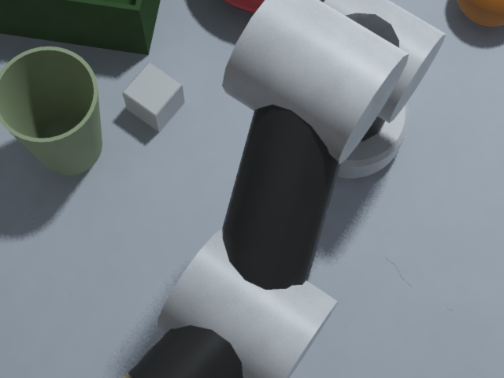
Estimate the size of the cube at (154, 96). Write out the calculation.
Actual span ≈ 4.5 cm
Edge pixels: (133, 79), (174, 113)
Span in the image = √((174 − 133)² + (113 − 79)²) = 53 px
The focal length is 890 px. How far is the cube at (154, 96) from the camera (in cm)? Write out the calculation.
Distance from the camera = focal length × actual span ÷ span in the image = 890 × 4.5 ÷ 53 = 75.6 cm
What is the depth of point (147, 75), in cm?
72.9
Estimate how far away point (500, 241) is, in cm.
72.3
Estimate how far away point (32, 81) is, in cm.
68.8
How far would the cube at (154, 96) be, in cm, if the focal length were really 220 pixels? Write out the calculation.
Distance from the camera = focal length × actual span ÷ span in the image = 220 × 4.5 ÷ 53 = 18.7 cm
